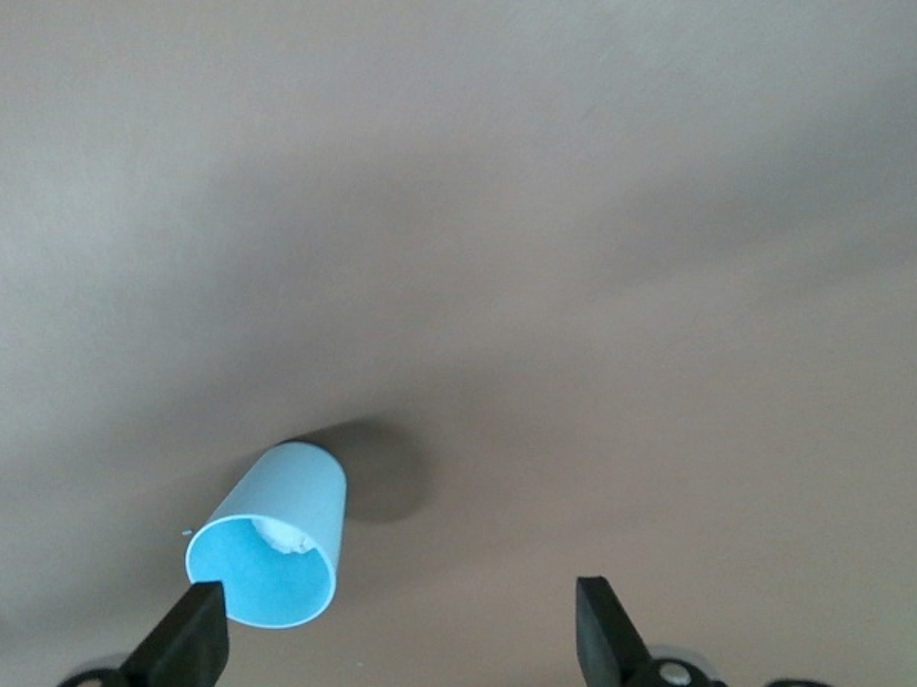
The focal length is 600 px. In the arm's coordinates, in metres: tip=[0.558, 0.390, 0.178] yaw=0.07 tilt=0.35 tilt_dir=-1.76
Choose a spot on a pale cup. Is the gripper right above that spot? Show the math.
Pale cup: pixel (275, 542)
Where the gripper would land: (449, 339)
Gap right in the image ≈ -0.096 m
Gap up in the image ≈ -0.107 m
Image right, in the arm's axes = (cos(yaw), sin(yaw)) = (cos(0.07), sin(0.07)) = (0.998, 0.070)
Image up, in the arm's axes = (-sin(yaw), cos(yaw)) = (-0.070, 0.998)
Move = gap right · image right + gap up · image up = -0.096 · (0.998, 0.070) + (-0.107) · (-0.070, 0.998) = (-0.088, -0.114) m
Goal = tip + move = (0.558, 0.390) + (-0.088, -0.114) = (0.470, 0.276) m
Distance to move = √((-0.088)² + (-0.114)²) = 0.144 m
Lined up (within 0.02 m)? 0.144 ≥ 0.02, so no
